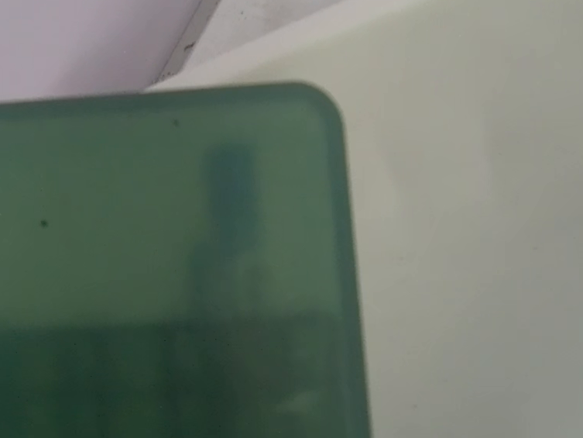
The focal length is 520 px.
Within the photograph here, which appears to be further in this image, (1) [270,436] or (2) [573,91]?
(2) [573,91]

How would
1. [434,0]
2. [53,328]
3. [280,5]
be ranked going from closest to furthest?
[53,328], [434,0], [280,5]

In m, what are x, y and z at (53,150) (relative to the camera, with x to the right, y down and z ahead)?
(-0.032, -0.009, 0.065)

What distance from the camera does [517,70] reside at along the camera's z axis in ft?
0.40

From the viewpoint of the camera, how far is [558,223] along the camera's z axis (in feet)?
0.47

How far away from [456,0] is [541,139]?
0.133ft

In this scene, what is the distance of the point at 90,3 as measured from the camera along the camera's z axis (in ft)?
0.73

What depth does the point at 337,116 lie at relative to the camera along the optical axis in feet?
0.25

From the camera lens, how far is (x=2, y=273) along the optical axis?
62mm

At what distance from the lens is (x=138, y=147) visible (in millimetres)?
68

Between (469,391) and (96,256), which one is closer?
(96,256)

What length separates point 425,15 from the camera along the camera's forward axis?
108 millimetres

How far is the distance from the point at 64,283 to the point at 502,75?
0.315 ft

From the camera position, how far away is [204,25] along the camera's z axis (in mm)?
242

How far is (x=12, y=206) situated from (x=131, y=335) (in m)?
0.02

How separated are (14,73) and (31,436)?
184 millimetres

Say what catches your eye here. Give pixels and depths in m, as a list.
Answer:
- green pencil case (129, 360): 0.065 m

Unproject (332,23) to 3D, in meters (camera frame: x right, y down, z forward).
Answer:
(0.006, -0.035, 0.110)
